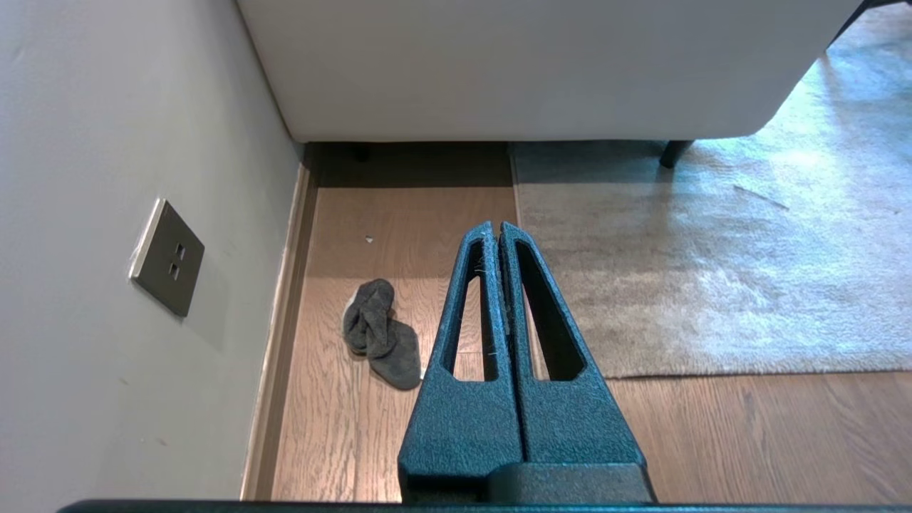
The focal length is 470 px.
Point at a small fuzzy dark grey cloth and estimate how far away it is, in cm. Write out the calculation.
Location: (381, 339)
Opposite edges: (357, 291), (406, 389)
Apparent span = √((406 - 357)² + (389 - 291)²) = 110 px
Real span ≈ 17.5 cm
Distance = focal length × real span / apparent span = 470 × 17.5 / 110 = 74.8 cm
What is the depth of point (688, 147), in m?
0.946
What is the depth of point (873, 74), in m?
1.147
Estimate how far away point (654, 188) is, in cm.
94.7
